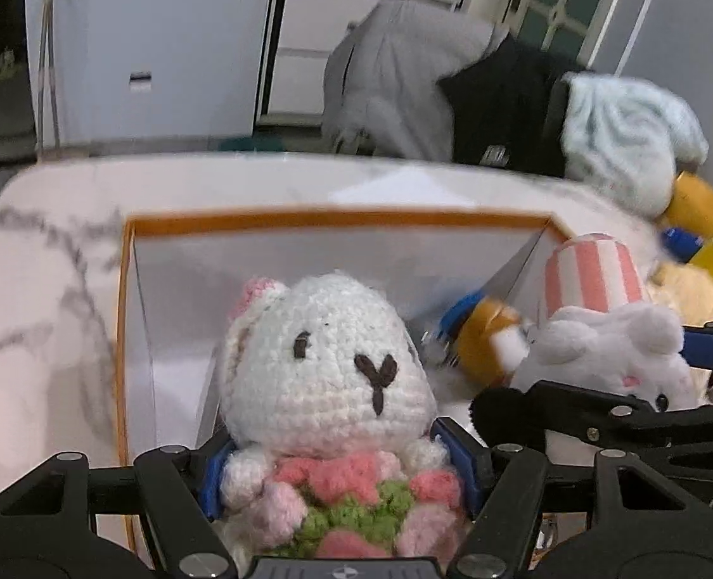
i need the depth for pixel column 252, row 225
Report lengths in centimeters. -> 26.4 centimeters
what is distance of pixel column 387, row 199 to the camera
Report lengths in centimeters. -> 51.0 centimeters
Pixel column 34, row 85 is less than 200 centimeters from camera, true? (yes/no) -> Yes
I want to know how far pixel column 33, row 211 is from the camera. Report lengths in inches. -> 15.2 inches
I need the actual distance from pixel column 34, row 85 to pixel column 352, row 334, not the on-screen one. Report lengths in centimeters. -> 187.3 centimeters
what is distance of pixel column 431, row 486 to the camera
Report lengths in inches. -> 4.0 inches
